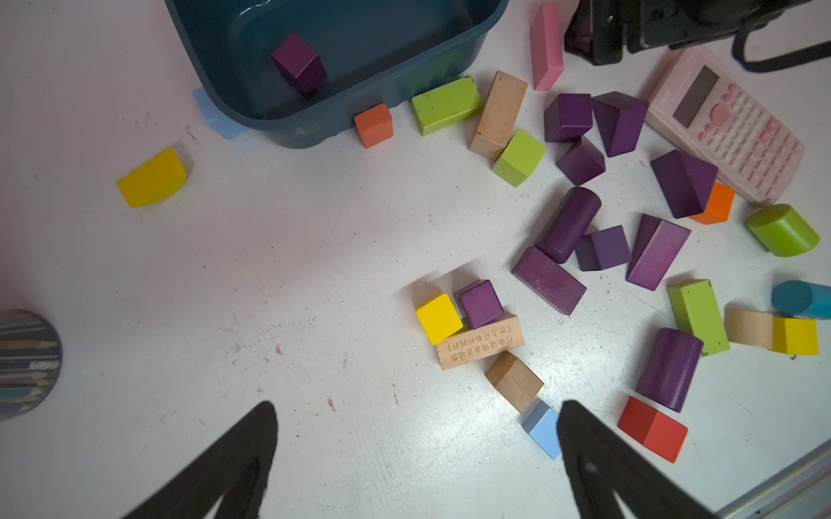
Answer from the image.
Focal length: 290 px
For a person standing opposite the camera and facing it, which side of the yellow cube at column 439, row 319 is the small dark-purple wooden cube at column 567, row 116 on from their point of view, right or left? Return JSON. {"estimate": "left"}
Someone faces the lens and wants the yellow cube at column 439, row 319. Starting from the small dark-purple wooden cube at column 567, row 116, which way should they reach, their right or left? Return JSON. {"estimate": "right"}
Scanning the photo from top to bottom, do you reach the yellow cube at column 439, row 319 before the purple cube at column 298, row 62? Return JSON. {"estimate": "no"}
